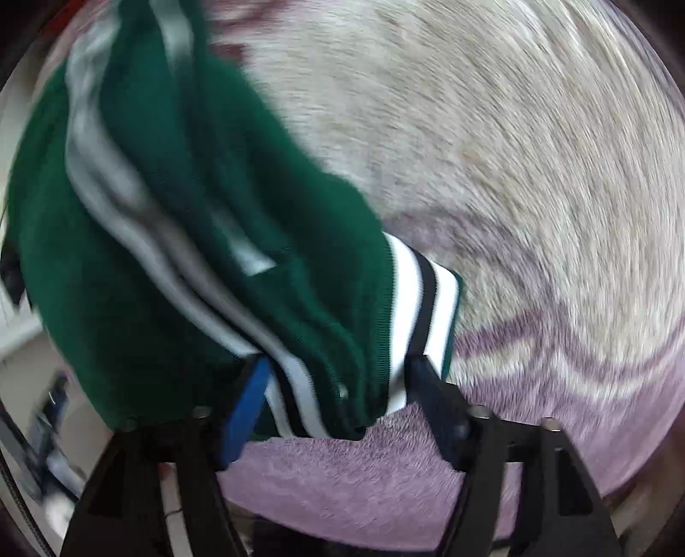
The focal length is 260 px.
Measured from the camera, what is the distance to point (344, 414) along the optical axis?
4.30 inches

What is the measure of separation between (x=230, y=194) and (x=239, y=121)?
0.100 ft

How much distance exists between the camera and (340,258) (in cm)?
9.6

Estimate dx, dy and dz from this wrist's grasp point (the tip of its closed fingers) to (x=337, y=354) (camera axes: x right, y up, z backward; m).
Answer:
(-0.003, 0.012, 0.028)

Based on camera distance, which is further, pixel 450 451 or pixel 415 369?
pixel 415 369

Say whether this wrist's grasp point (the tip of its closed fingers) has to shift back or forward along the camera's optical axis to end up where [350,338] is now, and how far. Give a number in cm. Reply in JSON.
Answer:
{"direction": "back", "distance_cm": 2.8}

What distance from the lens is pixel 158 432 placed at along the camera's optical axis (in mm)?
63

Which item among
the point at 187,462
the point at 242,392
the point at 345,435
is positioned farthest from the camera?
the point at 345,435

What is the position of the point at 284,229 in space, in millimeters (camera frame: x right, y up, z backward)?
(-21, 23, -95)

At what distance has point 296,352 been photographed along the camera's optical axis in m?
0.103

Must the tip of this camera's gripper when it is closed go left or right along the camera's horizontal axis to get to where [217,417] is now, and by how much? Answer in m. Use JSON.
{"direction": "left", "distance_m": 0.040}

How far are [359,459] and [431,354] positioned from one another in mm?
120

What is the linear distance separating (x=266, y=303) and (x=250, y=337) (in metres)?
0.020

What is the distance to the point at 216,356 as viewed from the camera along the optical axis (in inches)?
4.27

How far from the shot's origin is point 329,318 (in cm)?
10.0

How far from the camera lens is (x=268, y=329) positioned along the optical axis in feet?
0.331

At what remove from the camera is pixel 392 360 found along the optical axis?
10.8cm

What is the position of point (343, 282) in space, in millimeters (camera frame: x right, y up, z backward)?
(1, 3, -98)

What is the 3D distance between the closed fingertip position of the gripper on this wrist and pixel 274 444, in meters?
0.125

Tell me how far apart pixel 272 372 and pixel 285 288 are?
0.040 meters

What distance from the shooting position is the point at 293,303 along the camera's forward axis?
0.098m

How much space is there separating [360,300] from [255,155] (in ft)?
0.225

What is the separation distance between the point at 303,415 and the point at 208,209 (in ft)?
0.328

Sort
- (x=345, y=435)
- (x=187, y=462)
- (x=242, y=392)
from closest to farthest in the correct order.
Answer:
(x=187, y=462)
(x=242, y=392)
(x=345, y=435)

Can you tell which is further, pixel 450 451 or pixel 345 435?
pixel 345 435

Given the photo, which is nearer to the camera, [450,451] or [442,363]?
[450,451]

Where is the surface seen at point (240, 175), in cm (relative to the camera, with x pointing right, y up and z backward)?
(-3.8, 4.4, -8.7)
